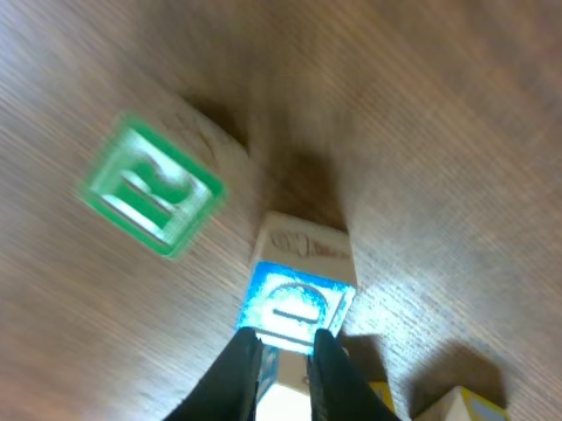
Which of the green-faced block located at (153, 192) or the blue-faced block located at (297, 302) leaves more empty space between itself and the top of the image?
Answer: The blue-faced block.
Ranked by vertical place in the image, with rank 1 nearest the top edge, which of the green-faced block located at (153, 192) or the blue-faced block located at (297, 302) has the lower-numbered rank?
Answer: The green-faced block.
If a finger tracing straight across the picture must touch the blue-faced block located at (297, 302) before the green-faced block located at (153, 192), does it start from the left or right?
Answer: Right.
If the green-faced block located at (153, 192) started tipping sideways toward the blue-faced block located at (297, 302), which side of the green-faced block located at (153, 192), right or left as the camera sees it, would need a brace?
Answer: Right.
